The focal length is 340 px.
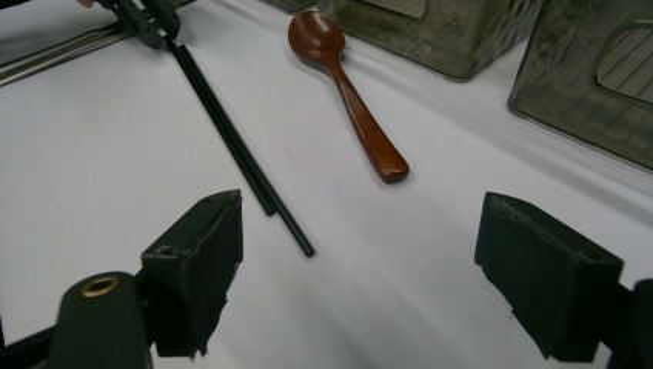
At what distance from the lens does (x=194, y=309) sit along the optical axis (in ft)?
0.211

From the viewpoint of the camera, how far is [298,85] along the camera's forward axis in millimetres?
237

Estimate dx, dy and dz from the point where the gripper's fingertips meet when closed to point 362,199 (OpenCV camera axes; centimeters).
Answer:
(0.9, 0.1, 5.4)

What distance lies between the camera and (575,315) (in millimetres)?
65

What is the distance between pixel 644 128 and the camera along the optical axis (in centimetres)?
15.1

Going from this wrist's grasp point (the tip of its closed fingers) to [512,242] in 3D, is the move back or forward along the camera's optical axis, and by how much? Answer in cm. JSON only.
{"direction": "back", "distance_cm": 3.0}

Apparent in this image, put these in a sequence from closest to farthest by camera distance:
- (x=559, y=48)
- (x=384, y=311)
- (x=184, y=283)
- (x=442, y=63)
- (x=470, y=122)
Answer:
(x=184, y=283) → (x=384, y=311) → (x=559, y=48) → (x=470, y=122) → (x=442, y=63)

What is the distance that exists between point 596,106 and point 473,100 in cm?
6.1

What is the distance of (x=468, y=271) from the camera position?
5.37 inches

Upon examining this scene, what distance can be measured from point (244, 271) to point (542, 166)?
0.504ft

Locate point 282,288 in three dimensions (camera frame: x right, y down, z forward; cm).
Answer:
(-1.8, 4.4, 14.1)

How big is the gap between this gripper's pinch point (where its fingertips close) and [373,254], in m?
0.043

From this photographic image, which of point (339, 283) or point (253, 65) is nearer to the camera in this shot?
point (339, 283)

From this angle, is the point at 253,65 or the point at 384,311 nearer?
the point at 384,311

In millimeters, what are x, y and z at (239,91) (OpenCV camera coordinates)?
(-63, -67, 242)

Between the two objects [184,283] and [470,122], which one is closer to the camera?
[184,283]

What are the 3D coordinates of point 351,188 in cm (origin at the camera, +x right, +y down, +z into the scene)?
(1.3, 0.2, 17.2)

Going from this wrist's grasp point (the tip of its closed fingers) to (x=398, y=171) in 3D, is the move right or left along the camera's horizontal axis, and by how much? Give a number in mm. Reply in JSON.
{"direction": "right", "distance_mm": 27}

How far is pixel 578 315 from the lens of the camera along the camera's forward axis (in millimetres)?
65

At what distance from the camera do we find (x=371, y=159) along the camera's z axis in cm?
17.8

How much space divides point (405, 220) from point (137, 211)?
0.140 metres

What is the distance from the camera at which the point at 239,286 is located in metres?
0.144

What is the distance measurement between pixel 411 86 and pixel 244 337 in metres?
0.178

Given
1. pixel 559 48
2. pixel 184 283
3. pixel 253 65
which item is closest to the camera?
pixel 184 283

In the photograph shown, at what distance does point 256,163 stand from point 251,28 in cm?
17.9

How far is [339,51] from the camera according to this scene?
24.1cm

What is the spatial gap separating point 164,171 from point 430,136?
0.156m
